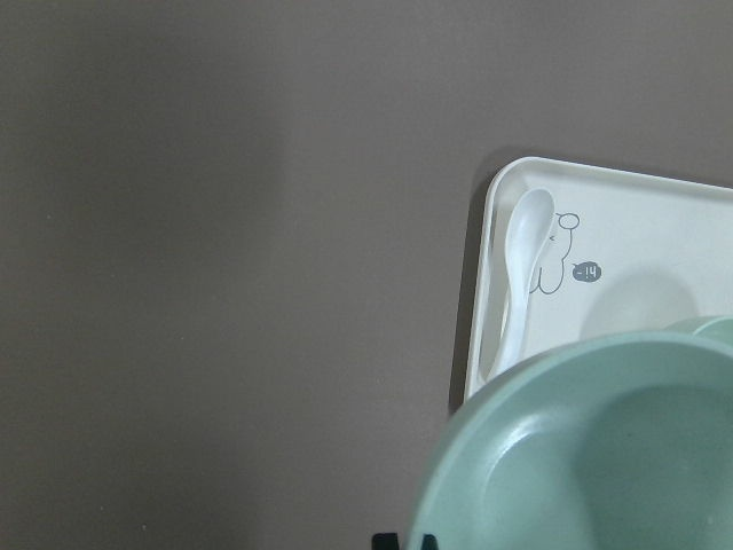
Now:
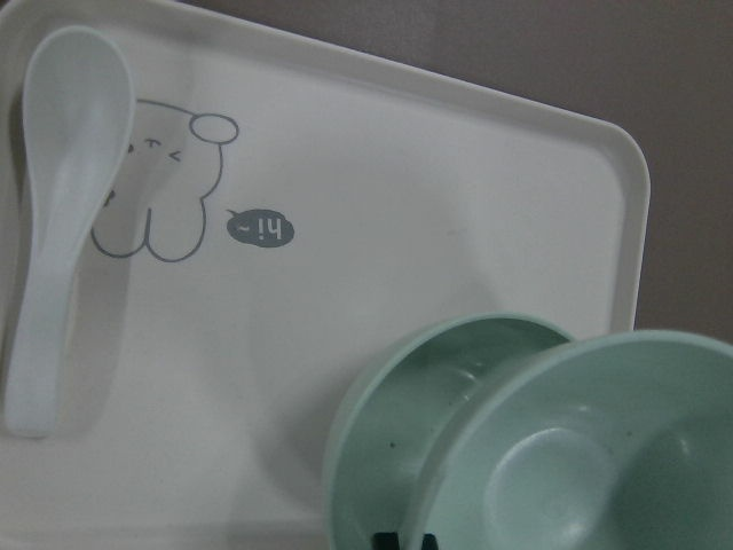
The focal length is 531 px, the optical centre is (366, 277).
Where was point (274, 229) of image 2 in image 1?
[592, 272]
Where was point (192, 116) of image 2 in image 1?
[560, 216]
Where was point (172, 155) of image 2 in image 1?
[550, 238]
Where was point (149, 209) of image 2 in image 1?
[540, 267]
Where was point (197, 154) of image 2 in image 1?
[561, 236]
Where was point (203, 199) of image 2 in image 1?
[563, 260]
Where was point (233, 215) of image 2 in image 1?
[574, 266]
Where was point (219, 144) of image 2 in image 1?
[570, 229]
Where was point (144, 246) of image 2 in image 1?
[538, 287]
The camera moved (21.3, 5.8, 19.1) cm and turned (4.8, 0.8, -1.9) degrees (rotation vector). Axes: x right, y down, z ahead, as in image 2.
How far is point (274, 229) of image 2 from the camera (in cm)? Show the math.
Match in image 1: (592, 272)
Lens distortion: small
Corrected for the turn = (592, 272) rotated by (-4.8, -0.8, 1.9) degrees = (583, 324)
Parallax in x = 583 - 274 = 309 px
Pixels from centre = 583 - 366 = 217 px
Depth = (focal length * move right - pixels from centre * move ahead) / parallax = (531 * 21.3 - 217 * 19.1) / 309 = (11310.3 - 4144.7) / 309 = 7165.6 / 309 = 23.2 cm
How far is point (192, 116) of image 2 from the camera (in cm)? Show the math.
Match in image 1: (560, 216)
Lens distortion: small
Corrected for the turn = (560, 216) rotated by (-4.8, -0.8, 1.9) degrees = (552, 267)
Parallax in x = 552 - 192 = 360 px
Pixels from centre = 552 - 366 = 186 px
Depth = (focal length * move right - pixels from centre * move ahead) / parallax = (531 * 21.3 - 186 * 19.1) / 360 = (11310.3 - 3552.6) / 360 = 7757.7 / 360 = 21.5 cm
